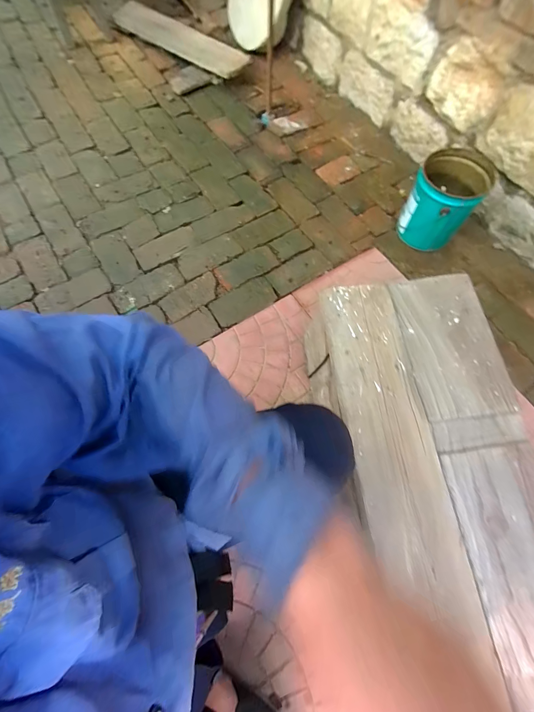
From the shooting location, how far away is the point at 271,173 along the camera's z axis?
4.241 feet

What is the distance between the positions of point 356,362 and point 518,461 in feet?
1.17

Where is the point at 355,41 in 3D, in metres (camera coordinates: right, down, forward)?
(0.402, -1.433, 1.342)

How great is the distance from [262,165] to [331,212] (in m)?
0.38

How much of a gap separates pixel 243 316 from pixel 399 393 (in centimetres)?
56.6

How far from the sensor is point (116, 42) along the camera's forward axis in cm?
160.4

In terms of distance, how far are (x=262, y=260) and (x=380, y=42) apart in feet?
3.71

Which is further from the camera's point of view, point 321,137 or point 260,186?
point 321,137

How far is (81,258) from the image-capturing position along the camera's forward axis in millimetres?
1052

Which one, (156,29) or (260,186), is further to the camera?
(156,29)

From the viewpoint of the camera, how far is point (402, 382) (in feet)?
2.04

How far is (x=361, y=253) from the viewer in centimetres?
113.3

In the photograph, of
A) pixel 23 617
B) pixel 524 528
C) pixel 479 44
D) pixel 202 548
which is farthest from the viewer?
pixel 479 44

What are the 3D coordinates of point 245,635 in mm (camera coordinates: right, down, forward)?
(-52, 668, 704)

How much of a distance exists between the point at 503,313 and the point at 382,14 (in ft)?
4.21

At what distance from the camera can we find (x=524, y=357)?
39.94 inches

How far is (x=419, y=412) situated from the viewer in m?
0.60

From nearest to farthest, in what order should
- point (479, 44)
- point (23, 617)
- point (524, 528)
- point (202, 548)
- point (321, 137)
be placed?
1. point (23, 617)
2. point (202, 548)
3. point (524, 528)
4. point (479, 44)
5. point (321, 137)

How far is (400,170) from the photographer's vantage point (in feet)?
4.33

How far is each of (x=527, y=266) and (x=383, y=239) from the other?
53.2 cm

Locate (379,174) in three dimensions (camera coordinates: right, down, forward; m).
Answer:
(0.511, -0.821, 1.334)

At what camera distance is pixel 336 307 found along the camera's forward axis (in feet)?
2.24

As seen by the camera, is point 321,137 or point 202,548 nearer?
point 202,548
